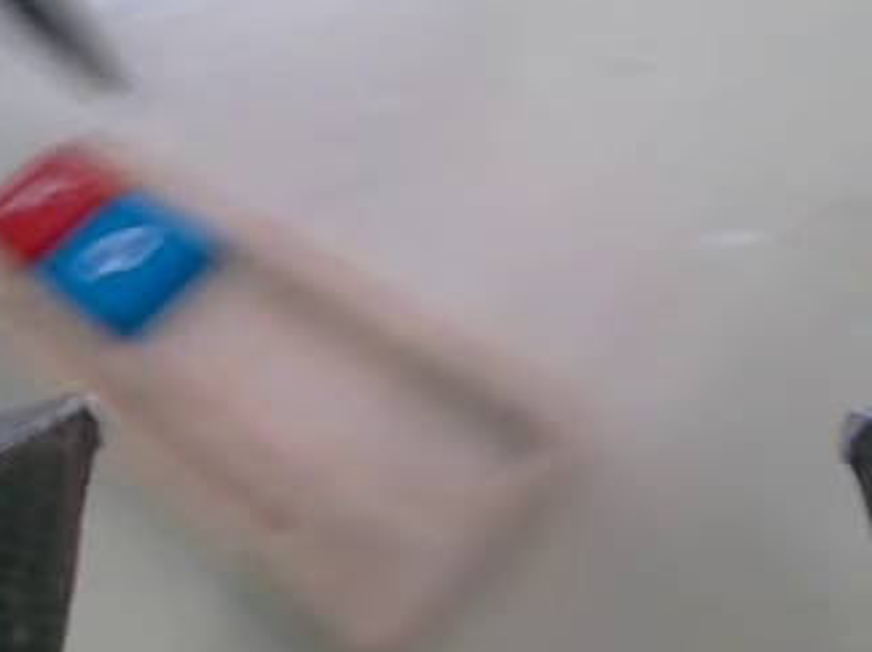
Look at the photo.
### Does the blue block stretch wider than 1 centimeter?
Yes

### Estimate the real-world distance between the blue block located at (132, 258) and the wooden tray located at (347, 444).
Around 7.1 centimeters

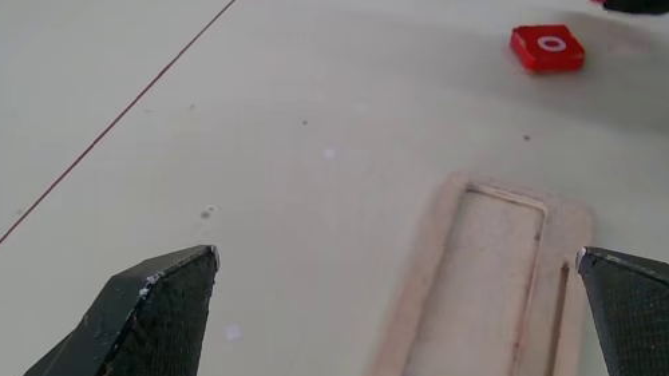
### Does the red tile located at (547, 50) stretch wider than 1.6 centimeters?
Yes

### Estimate the real-world distance between the red tile located at (547, 50) and the wooden tray located at (486, 325).
Around 16.4 centimeters

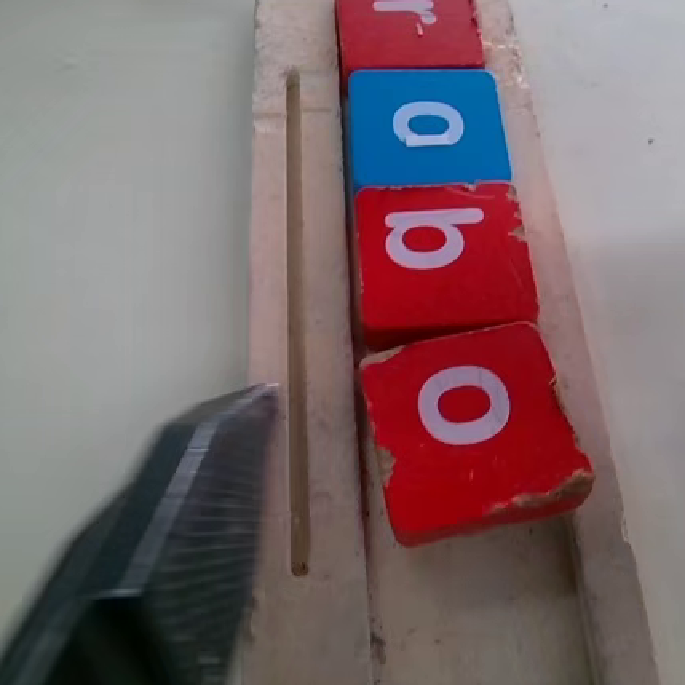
### Estimate the real-world distance between the red tile located at (478, 451) and the blue block located at (443, 114).
Around 6.9 centimeters

